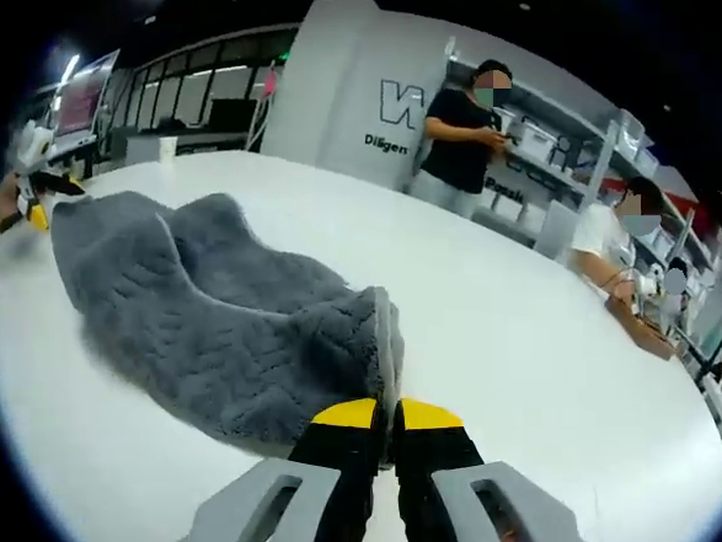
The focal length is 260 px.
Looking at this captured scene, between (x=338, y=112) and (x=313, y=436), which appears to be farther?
(x=338, y=112)

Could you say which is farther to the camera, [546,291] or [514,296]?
[546,291]

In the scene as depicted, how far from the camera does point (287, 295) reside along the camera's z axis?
247mm

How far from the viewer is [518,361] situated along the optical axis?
24.9 cm

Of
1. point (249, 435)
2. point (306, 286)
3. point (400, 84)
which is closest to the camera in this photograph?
point (249, 435)

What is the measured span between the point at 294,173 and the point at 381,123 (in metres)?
1.981

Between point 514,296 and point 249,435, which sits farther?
point 514,296

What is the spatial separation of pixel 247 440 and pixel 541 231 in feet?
5.010

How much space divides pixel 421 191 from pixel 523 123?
118.5 centimetres

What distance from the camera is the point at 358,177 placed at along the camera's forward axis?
261.4 cm

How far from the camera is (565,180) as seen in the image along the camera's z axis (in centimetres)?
152.8

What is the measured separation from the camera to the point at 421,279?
1.201 ft

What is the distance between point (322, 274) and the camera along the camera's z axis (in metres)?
0.281

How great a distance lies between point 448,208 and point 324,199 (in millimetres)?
854

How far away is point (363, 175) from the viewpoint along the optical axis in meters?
2.592

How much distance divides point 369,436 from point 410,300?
241mm

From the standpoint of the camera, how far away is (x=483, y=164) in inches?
45.83

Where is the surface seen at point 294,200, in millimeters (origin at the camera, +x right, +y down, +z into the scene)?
(-142, -149, 530)

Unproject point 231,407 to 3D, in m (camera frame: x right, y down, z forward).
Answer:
(-0.077, 0.078, 0.123)

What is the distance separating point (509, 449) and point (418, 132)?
8.549 feet

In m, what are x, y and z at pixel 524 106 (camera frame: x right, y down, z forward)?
(1.469, -1.555, 1.696)

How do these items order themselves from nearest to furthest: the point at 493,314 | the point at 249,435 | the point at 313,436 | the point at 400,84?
the point at 313,436 → the point at 249,435 → the point at 493,314 → the point at 400,84

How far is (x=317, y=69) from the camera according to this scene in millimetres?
2059
